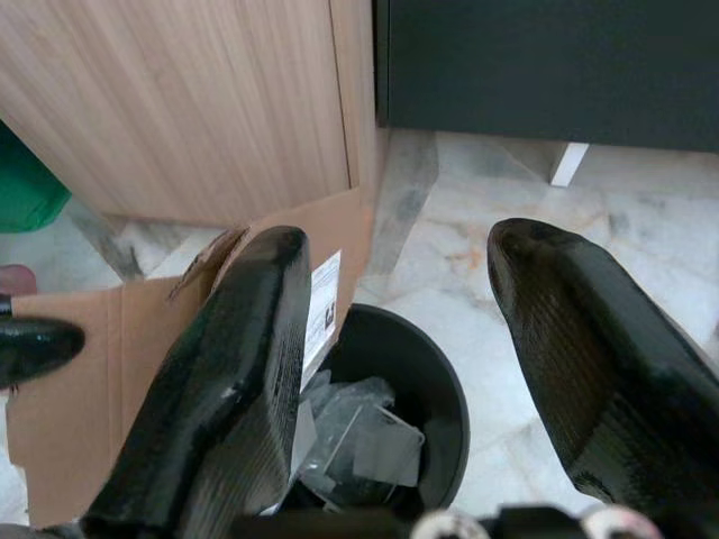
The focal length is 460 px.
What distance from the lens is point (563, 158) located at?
0.90 m

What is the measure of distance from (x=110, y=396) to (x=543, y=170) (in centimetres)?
98.6

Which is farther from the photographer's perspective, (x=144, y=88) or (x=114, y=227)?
(x=114, y=227)

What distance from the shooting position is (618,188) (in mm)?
956

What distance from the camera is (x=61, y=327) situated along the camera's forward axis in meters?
0.17

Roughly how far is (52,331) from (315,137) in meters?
0.50

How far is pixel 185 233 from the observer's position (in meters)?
0.98

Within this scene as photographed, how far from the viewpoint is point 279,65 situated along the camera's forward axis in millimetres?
540

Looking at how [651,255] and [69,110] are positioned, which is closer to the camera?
[69,110]

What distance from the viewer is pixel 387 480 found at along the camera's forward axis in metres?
0.69

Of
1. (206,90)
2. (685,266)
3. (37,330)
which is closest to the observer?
(37,330)

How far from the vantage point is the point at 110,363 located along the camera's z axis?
186 millimetres

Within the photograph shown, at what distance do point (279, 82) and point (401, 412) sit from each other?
49.2cm

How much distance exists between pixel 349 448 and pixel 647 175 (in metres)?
0.83

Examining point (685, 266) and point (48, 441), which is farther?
point (685, 266)

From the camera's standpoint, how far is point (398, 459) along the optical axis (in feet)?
2.25

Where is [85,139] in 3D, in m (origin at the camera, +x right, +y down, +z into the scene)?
(-0.426, -0.191, 0.726)

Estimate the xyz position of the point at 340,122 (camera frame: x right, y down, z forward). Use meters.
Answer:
(-0.019, -0.181, 0.602)

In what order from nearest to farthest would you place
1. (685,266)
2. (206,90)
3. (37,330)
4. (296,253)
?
(296,253) → (37,330) → (206,90) → (685,266)

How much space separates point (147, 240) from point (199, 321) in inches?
39.59

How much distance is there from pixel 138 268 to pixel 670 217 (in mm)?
1086

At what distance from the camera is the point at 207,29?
0.51 m

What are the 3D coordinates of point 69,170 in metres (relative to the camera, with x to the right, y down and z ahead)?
(-0.503, -0.159, 0.808)
